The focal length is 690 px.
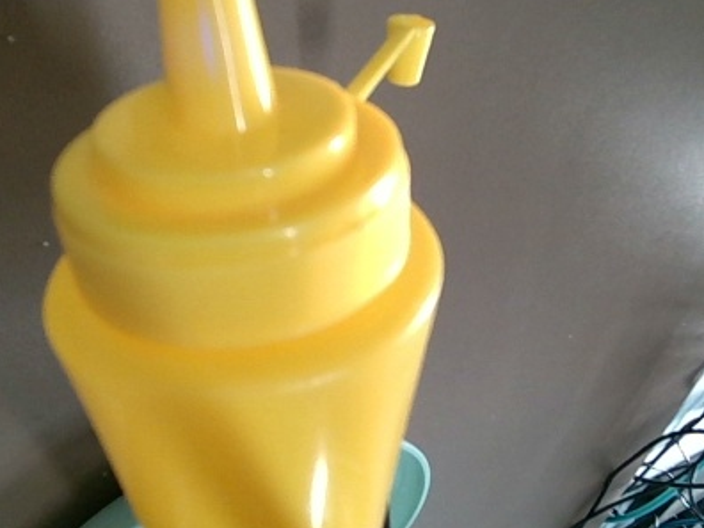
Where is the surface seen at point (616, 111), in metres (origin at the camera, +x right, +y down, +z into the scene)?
(0.101, -0.058, 0.263)

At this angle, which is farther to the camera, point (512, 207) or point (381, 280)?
point (512, 207)

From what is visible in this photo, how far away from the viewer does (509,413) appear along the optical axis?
40.9cm

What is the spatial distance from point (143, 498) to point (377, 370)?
3.2cm

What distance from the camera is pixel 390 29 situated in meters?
0.173

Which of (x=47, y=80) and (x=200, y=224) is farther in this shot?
(x=47, y=80)

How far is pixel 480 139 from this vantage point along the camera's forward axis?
0.765 ft

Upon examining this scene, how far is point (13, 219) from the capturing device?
16.4 cm

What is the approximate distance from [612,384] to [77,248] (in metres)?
0.464

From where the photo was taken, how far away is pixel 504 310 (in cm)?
32.0

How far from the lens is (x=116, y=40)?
0.492 feet

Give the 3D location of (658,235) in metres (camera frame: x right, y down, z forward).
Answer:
(0.159, -0.015, 0.355)

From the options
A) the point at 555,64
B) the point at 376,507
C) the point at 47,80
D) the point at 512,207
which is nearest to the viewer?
the point at 376,507

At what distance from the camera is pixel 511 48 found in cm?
21.3

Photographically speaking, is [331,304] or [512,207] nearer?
[331,304]

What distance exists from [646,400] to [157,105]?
555 millimetres

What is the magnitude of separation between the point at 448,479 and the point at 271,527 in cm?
37.0

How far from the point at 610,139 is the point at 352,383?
232 millimetres

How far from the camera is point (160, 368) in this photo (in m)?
0.069

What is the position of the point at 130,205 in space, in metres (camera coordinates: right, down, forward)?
(-0.022, -0.006, 0.069)

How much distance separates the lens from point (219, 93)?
0.238ft

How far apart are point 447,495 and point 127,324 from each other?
0.414m

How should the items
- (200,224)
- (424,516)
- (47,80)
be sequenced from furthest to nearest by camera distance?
(424,516)
(47,80)
(200,224)
